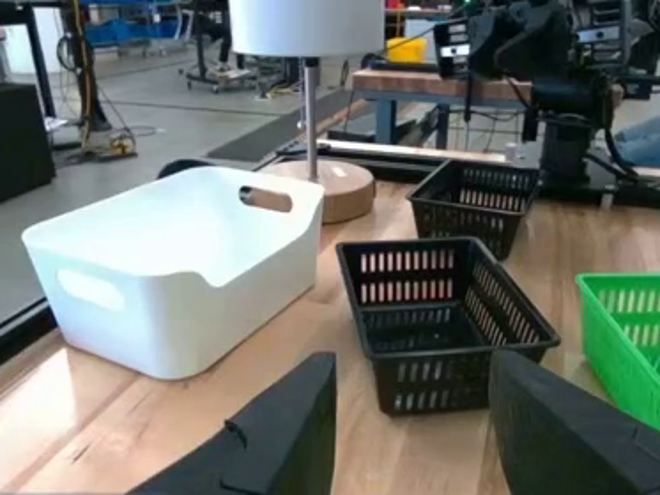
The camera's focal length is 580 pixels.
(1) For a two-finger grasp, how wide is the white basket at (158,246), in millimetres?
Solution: The white basket at (158,246): about 194 mm.
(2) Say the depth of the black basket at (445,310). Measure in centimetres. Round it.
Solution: Depth: 44 cm.
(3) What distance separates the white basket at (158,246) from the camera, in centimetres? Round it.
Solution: It's about 45 cm away.
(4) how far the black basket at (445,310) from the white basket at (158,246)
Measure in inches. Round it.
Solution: I'd say 9 in.
